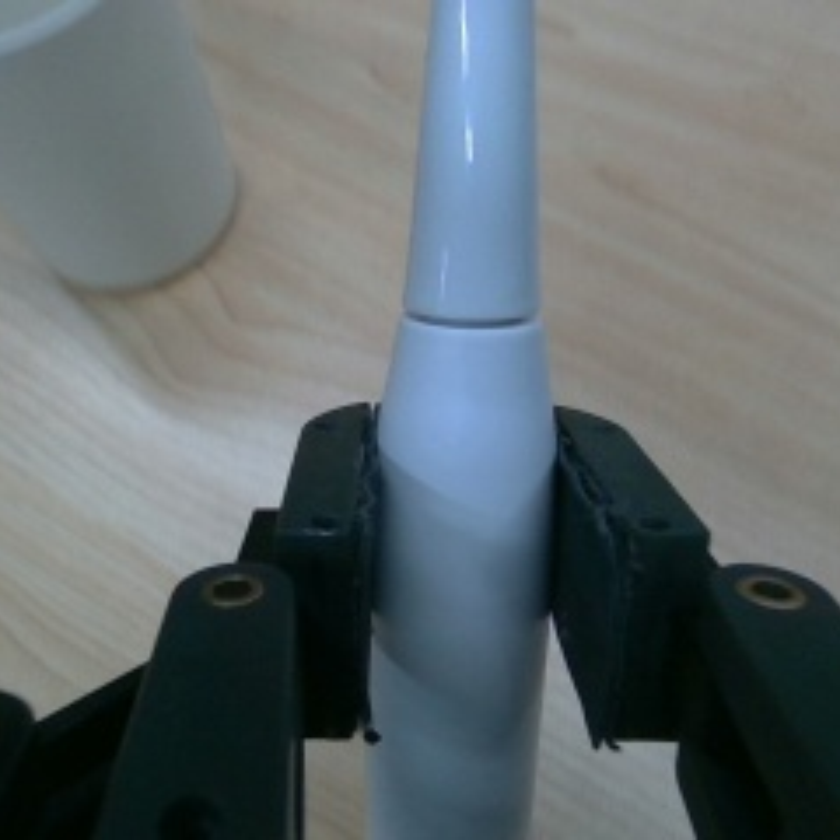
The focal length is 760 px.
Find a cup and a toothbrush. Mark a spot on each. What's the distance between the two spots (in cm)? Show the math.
Cup: at (54, 89), depth: about 16.7 cm
Toothbrush: at (463, 411), depth: about 8.5 cm
Gap across the image: about 11.0 cm
Depth gap = 16.7 - 8.5 = 8.2 cm
Distance = sqrt(gap across the image^2 + depth gap^2) = sqrt(11.0^2 + 8.2^2) = 13.7 cm
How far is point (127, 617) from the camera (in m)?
0.204
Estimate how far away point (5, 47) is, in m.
0.154
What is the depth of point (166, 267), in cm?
23.9
